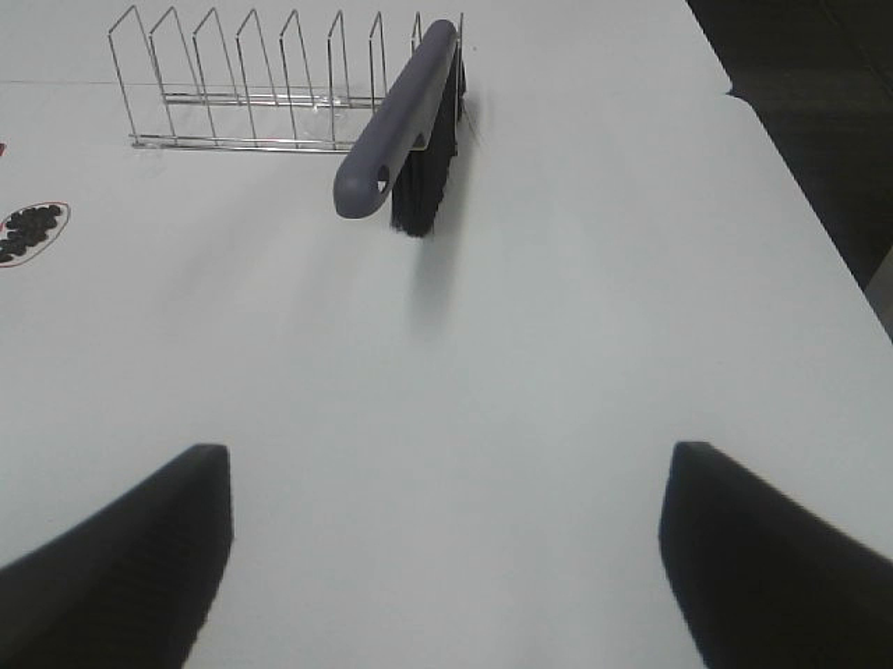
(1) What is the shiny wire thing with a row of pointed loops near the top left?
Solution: A metal wire rack
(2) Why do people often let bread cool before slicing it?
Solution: Cooling lets the inside set, so the loaf slices cleanly instead of turning gummy.
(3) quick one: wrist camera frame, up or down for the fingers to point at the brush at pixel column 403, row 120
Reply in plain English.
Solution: To line up on the brush at pixel column 403, row 120, the camera view shows the gripper should go up.
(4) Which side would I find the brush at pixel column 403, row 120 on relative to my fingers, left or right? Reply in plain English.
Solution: The side of the gripper that the brush at pixel column 403, row 120 is on is the left.
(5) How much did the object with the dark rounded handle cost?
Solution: The photo doesn't show a price, so I can't tell what it cost.
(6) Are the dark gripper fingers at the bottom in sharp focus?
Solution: No, they look blurry, with soft edges.
